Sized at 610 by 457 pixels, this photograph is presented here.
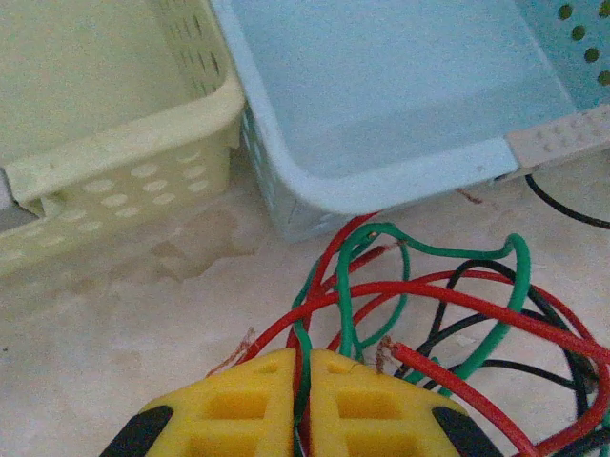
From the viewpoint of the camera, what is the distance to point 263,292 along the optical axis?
0.167 m

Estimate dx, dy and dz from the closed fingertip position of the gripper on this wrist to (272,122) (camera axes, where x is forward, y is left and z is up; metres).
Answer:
(0.001, 0.008, 0.062)

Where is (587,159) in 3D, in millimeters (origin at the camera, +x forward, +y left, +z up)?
(210, -164, 41)

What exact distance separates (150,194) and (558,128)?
136mm

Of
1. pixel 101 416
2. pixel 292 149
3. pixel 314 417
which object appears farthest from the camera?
pixel 292 149

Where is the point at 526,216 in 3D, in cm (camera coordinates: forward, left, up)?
(19.5, -11.9, 0.8)

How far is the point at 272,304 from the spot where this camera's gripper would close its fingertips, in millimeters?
74

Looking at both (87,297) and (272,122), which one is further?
(87,297)

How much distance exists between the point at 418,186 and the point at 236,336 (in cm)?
10.3

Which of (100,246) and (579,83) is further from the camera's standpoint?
(579,83)

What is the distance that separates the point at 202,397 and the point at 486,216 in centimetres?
17.3

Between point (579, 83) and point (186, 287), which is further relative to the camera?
point (579, 83)

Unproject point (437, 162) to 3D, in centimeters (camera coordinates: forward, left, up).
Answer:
(9.8, -3.7, 1.8)

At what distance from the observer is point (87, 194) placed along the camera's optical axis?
4.71 inches

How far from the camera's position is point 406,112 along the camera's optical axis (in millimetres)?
200

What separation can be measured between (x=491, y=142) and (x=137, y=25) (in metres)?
0.185

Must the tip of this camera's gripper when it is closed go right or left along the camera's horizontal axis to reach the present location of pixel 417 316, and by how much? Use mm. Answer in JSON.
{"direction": "right", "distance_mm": 54}

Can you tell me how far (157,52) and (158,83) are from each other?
0.060 ft

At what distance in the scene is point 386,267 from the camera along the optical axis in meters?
0.178

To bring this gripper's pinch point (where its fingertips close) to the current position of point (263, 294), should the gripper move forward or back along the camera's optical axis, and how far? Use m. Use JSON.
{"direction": "forward", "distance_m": 0.073}

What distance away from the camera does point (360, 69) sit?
204mm

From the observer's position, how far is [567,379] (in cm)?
16.9

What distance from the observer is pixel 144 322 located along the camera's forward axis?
6.20 inches

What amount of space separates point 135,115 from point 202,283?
0.291 ft

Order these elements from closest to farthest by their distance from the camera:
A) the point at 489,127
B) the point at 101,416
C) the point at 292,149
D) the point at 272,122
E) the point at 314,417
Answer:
the point at 314,417
the point at 272,122
the point at 101,416
the point at 292,149
the point at 489,127

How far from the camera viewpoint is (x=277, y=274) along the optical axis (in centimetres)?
17.0

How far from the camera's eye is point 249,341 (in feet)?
0.516
